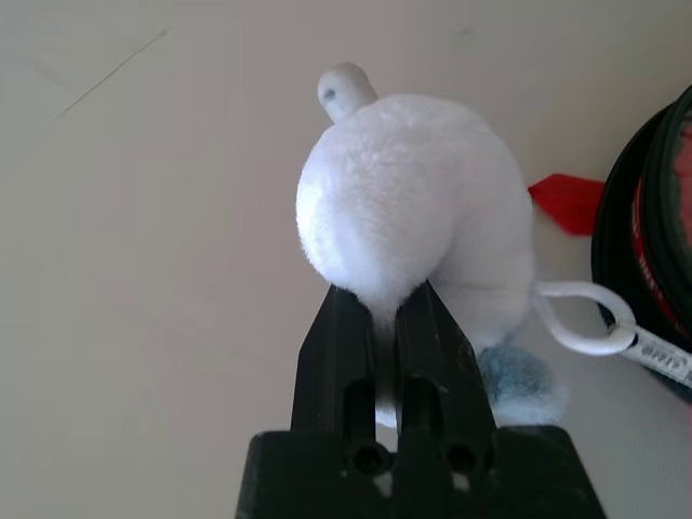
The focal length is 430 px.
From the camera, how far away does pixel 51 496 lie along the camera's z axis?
17.0 centimetres

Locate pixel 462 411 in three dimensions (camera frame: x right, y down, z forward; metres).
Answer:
(0.019, 0.025, 0.071)

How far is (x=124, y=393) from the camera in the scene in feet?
0.611

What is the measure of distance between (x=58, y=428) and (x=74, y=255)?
0.095m

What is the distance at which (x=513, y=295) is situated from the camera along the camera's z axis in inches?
4.65

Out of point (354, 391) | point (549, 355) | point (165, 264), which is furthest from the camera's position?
point (165, 264)

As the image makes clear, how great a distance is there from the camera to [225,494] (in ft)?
0.516

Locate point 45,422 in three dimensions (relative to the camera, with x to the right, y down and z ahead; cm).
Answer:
(-13.3, 7.1, 18.7)

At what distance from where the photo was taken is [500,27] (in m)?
0.254

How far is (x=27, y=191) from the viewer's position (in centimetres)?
27.1

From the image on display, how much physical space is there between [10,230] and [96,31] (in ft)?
0.672

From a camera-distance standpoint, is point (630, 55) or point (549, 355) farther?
point (630, 55)

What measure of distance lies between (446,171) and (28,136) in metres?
0.326

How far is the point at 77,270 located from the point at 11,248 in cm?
5.6

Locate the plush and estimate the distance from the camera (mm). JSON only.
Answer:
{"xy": [416, 194], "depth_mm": 100}

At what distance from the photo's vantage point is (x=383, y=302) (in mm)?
100

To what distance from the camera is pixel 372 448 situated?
0.206 feet

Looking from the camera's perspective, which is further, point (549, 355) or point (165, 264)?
point (165, 264)
